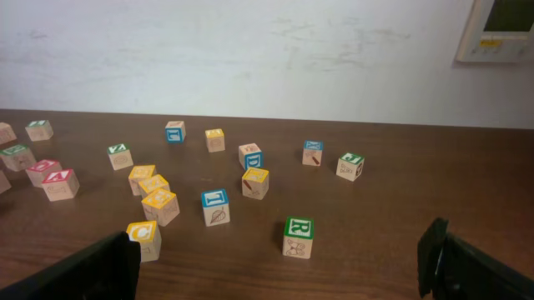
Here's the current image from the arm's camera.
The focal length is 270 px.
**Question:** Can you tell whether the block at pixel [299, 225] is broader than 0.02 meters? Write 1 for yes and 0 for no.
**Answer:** 1

